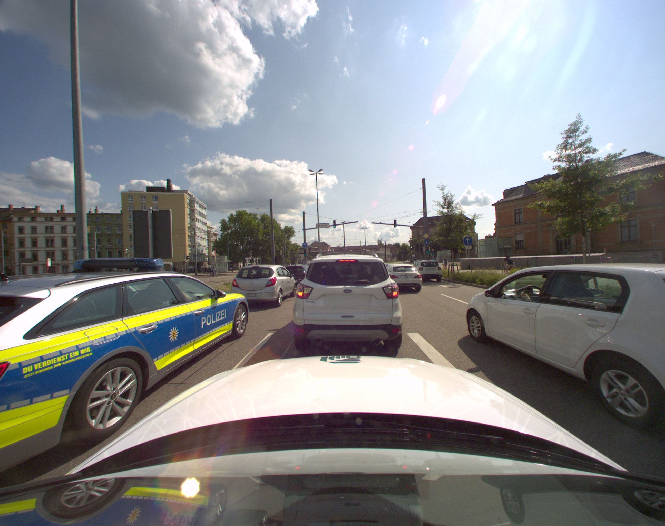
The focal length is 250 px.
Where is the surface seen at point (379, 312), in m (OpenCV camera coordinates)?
(0.62, 0.75, 3.68)

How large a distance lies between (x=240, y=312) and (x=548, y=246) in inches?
1858

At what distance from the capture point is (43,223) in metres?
64.0

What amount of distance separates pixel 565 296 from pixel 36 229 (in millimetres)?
101052

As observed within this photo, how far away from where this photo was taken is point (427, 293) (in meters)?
11.8

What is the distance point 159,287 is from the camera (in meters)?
3.49

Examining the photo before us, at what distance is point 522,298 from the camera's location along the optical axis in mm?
3914

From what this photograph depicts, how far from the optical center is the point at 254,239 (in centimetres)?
8000

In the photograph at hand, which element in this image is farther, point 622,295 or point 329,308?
point 329,308

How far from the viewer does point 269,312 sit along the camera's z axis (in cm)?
768

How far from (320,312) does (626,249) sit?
45.3 meters

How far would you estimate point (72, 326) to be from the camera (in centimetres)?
208

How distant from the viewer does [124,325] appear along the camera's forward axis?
8.04 ft

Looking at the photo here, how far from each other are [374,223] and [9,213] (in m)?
98.6

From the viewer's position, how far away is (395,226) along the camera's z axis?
28.0 metres

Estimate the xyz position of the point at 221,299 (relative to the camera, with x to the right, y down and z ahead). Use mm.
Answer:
(-2053, 668, 4416)

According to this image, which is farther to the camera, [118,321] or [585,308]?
[585,308]

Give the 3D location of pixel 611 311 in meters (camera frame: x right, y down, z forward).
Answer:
(2.70, 0.49, 2.46)

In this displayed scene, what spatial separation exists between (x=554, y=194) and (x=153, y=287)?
12218 millimetres

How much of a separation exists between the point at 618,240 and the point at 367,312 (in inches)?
1772

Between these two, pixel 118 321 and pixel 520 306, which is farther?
pixel 520 306

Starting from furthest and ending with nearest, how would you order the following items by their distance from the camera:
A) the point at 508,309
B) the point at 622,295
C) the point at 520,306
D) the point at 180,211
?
the point at 180,211 > the point at 508,309 > the point at 520,306 > the point at 622,295

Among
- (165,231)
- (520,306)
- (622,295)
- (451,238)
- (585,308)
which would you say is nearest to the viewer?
(622,295)
